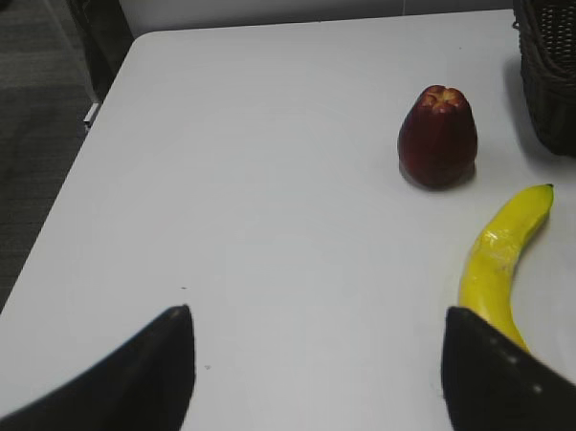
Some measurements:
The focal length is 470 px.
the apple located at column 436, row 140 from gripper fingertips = 33 cm
